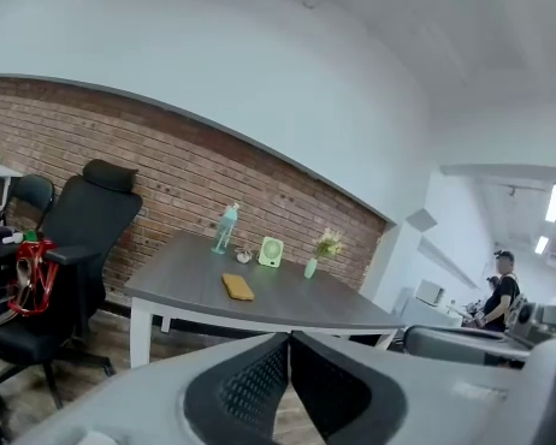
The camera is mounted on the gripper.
Report the depth value at the spot at [163, 334].
Options: 1955 mm | 1021 mm
1021 mm
Of the two, the spot at [455, 193] and the spot at [382, 194], which is closest to the camera?
Options: the spot at [455, 193] | the spot at [382, 194]
the spot at [382, 194]
What is the distance between the spot at [382, 194] and the spot at [290, 105], measured point to point?
Options: 1029 mm | 510 mm
1029 mm
Compute the norm of the vector from the spot at [163, 334] to the spot at [152, 181].
Options: 572 mm | 1031 mm
1031 mm
